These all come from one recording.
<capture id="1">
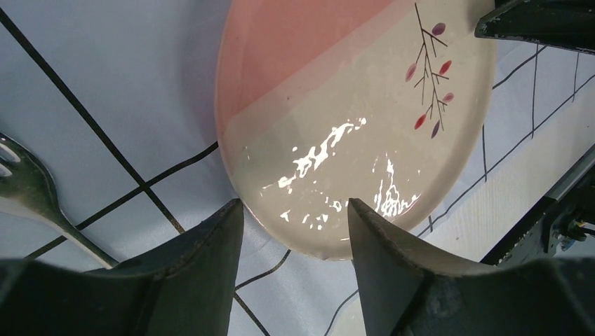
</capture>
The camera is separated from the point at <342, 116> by 172 mm.
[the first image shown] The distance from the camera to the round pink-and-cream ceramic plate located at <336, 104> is 167 mm.
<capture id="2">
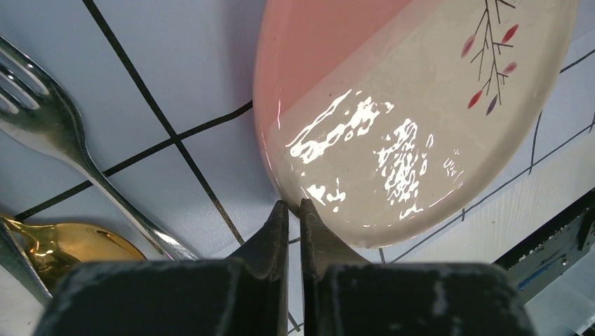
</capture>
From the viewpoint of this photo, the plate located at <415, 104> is 169 mm away.
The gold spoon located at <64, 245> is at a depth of 117 mm.
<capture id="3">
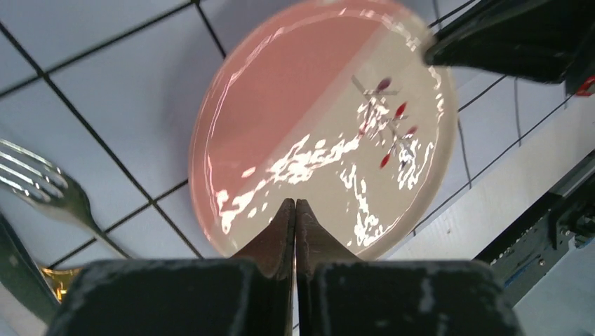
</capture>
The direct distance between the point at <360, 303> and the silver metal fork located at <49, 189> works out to 184 mm.
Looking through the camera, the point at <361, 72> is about 201 mm away.
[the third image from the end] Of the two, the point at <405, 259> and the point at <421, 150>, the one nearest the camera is the point at <405, 259>.
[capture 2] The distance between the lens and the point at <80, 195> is 117 mm.
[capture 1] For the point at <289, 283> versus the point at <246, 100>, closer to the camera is the point at <246, 100>.
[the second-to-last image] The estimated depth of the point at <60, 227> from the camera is 117 mm.
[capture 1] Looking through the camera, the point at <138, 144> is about 128 mm away.
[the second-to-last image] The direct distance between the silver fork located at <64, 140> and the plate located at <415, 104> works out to 164 mm.
